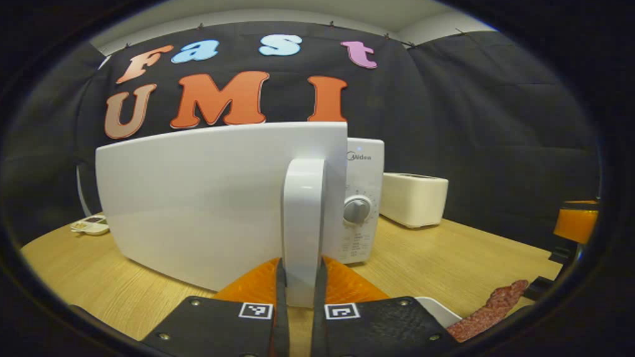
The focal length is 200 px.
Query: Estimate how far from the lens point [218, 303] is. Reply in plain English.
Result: By my estimate, point [218, 303] is 6.3 cm from the camera.
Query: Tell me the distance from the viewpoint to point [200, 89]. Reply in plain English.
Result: Point [200, 89] lies at roughly 65.8 cm from the camera.
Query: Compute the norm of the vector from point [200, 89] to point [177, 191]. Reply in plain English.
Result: A string stretched from point [200, 89] to point [177, 191] would measure 78.2 cm.
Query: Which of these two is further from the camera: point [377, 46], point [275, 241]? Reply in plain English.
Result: Seen from the camera, of point [377, 46] and point [275, 241] the further one is point [377, 46].
